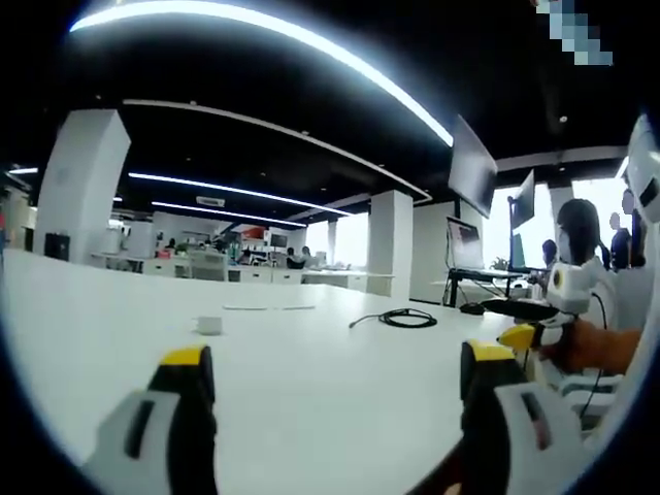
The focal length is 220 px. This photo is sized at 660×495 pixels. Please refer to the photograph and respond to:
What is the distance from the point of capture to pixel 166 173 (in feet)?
11.873

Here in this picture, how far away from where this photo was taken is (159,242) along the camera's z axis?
5.094 m

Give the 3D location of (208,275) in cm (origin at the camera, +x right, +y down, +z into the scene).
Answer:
(-127.2, 29.0, 192.4)

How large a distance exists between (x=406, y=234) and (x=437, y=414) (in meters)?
4.912

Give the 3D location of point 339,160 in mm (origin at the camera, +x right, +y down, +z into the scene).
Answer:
(98, -1606, 3799)

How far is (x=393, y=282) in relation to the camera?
4457mm

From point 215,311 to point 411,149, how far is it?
3.686 metres

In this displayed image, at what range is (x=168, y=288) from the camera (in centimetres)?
62.6

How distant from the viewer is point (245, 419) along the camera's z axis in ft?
0.454

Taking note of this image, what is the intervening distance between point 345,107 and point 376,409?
297.6 centimetres

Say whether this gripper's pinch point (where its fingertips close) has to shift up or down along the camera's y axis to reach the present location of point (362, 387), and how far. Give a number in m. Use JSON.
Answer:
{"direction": "down", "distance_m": 0.120}

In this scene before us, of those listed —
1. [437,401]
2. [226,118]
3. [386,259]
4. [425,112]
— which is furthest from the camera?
[386,259]

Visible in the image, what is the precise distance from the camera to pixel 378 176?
14.292 ft

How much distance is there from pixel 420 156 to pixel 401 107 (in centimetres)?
130.0

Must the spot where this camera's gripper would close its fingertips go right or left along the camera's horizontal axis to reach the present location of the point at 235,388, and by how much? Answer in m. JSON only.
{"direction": "left", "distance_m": 0.108}

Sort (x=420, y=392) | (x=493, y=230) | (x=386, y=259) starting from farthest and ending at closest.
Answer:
(x=386, y=259)
(x=493, y=230)
(x=420, y=392)

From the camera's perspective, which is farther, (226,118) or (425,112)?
(226,118)

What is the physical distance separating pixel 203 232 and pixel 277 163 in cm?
371.0

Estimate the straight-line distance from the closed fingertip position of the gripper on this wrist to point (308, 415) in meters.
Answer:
0.120

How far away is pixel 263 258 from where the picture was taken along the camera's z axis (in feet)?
20.218

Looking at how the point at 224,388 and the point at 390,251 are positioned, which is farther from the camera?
the point at 390,251

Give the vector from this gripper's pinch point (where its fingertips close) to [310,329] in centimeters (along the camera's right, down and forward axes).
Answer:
(-5.0, 13.3, 33.4)

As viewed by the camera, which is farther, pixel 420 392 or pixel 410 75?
pixel 410 75

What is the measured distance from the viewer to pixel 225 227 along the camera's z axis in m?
6.157

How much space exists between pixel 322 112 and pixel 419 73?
54.51 inches

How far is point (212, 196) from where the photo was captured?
5238 millimetres

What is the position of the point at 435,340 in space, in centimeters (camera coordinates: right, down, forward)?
(21.1, 19.6, 38.8)
